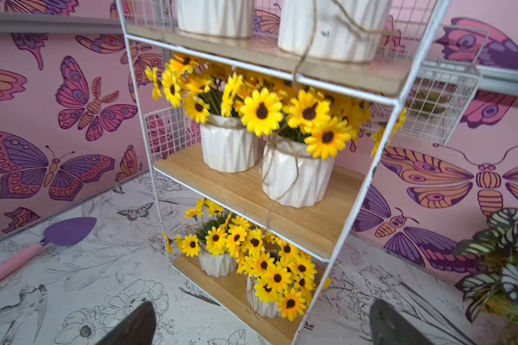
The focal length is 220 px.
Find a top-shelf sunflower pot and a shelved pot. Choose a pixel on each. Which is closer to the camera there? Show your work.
Top-shelf sunflower pot: at (221, 17), depth ≈ 23.4 cm
Shelved pot: at (308, 189), depth ≈ 26.5 cm
Comparison: 23.4 < 26.5
Closer: top-shelf sunflower pot
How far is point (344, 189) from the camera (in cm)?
32.1
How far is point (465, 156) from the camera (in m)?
0.43
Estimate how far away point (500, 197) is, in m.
0.43
